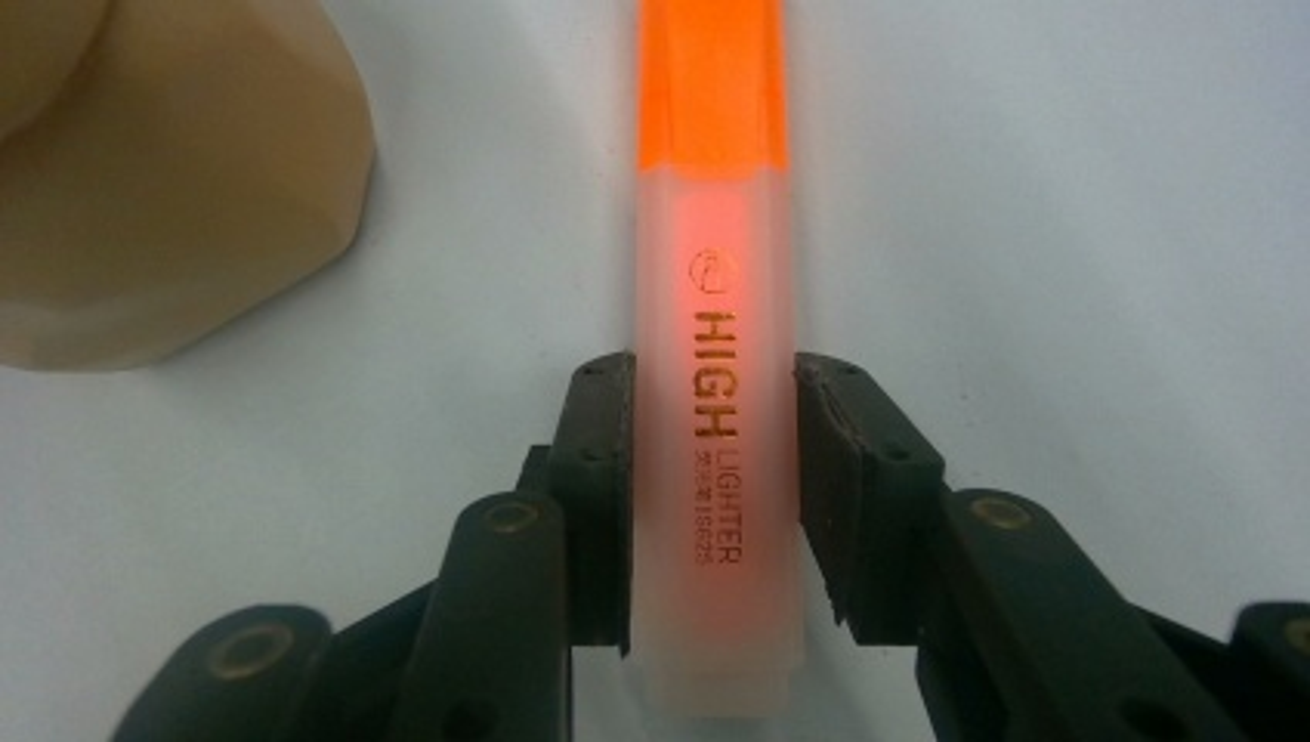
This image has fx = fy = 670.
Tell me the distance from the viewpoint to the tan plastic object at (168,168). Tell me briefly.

7.0 centimetres, roughly.

